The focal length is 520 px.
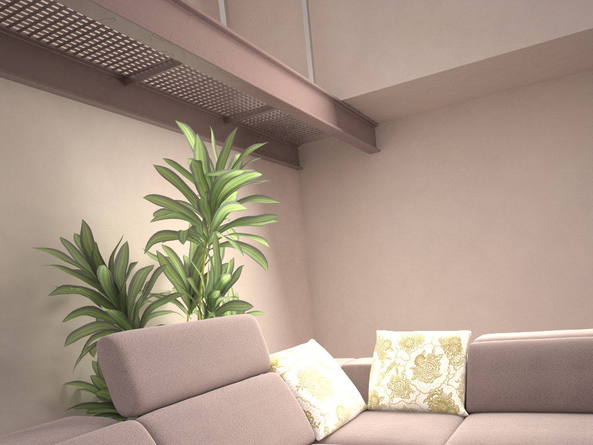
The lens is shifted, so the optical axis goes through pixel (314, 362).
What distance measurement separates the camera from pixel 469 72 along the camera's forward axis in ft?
10.5

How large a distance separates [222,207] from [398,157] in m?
2.20

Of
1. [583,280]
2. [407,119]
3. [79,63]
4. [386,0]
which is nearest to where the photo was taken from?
[79,63]

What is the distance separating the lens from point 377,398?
2594mm

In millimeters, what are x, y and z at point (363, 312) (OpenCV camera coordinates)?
(414, -423, 4374)

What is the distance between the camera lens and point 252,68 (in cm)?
261

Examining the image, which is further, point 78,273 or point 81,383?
point 81,383

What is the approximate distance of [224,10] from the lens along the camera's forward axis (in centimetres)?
242

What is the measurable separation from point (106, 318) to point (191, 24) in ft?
4.24

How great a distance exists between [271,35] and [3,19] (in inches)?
77.9

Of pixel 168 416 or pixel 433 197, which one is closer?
pixel 168 416

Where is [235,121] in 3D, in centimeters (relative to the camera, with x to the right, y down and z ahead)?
(-52, -161, 349)

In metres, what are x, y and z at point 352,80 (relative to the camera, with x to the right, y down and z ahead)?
(0.25, -1.84, 3.41)

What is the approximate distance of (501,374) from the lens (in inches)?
94.0

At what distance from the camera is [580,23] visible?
9.17 feet

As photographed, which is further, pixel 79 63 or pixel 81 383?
pixel 79 63

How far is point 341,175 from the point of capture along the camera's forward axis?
14.0 feet

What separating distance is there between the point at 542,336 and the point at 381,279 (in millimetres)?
1949

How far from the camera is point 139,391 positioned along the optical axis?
1.60 metres

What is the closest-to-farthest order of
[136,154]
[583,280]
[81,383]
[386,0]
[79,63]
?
[81,383] → [79,63] → [136,154] → [386,0] → [583,280]

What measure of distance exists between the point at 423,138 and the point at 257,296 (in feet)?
5.63

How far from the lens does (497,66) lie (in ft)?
10.4

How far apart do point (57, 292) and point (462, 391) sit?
1803 millimetres
